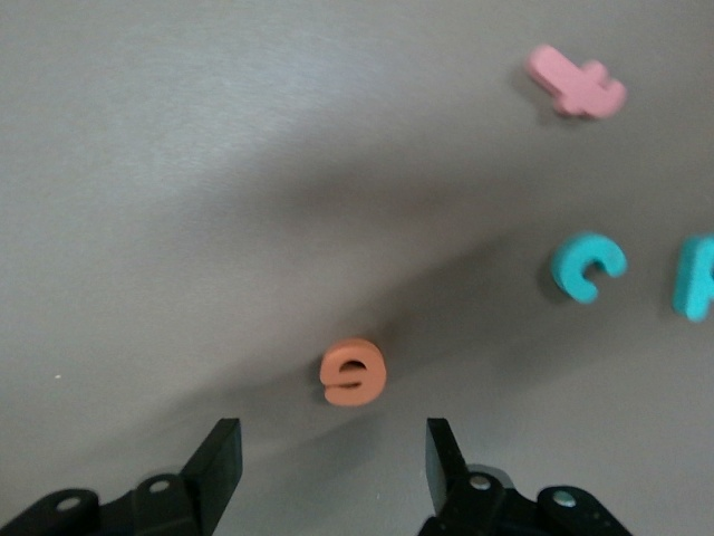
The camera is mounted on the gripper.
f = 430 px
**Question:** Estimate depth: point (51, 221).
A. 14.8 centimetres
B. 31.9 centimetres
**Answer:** A

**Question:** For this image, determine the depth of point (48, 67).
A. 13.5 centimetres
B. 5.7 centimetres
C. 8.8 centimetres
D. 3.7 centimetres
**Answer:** A

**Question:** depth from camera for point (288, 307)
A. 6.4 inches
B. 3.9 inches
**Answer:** A

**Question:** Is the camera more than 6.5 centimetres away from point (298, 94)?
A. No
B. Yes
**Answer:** B

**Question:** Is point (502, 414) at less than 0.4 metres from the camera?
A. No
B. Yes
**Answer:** B

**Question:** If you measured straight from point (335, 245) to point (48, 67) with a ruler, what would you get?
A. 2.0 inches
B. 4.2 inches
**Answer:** B

